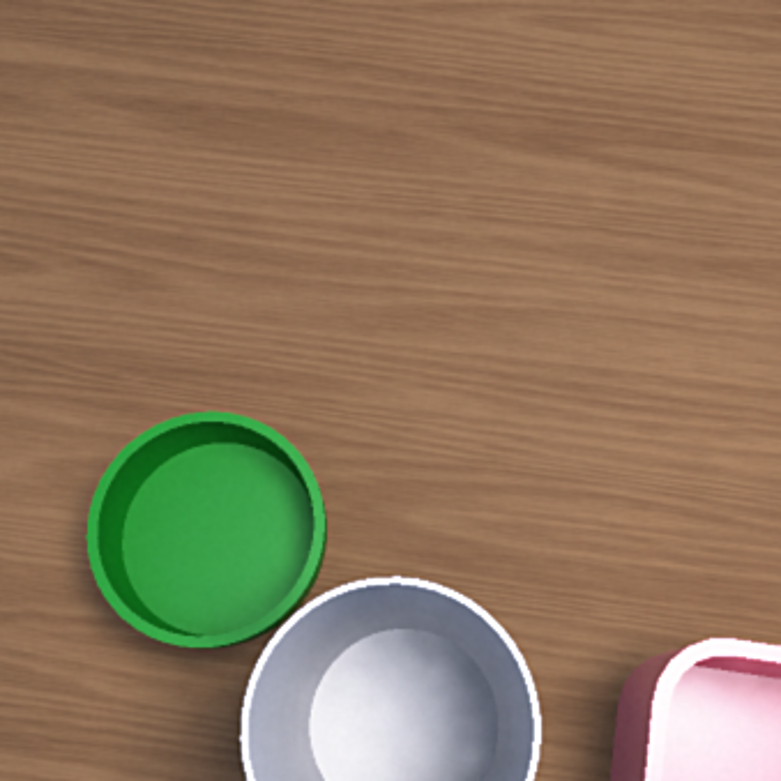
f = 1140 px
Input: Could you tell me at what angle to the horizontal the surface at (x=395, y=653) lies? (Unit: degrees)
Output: 0
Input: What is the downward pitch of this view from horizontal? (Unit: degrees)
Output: 74
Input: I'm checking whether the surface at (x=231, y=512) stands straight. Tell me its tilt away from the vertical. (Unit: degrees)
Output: 90
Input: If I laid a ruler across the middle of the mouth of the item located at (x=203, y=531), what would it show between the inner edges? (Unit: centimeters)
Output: 6.8
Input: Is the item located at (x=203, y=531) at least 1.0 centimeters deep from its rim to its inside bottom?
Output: yes
